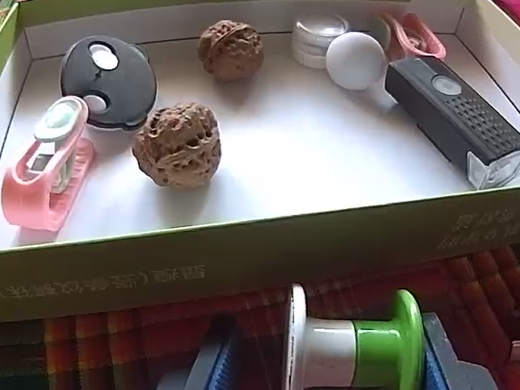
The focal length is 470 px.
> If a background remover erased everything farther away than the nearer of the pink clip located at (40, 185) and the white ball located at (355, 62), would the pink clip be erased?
No
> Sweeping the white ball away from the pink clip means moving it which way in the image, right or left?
Right
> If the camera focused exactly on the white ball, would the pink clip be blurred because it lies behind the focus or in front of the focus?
In front of the focus
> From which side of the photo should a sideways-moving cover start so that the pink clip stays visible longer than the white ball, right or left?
Right
